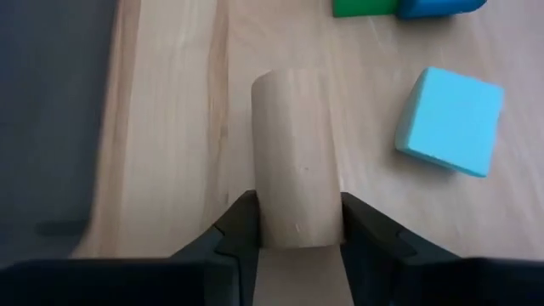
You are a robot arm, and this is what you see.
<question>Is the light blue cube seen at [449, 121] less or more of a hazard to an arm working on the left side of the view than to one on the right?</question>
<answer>Less</answer>
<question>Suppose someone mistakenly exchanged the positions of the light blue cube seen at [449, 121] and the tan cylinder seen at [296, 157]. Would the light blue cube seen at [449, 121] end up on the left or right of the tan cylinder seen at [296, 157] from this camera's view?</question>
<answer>Left</answer>
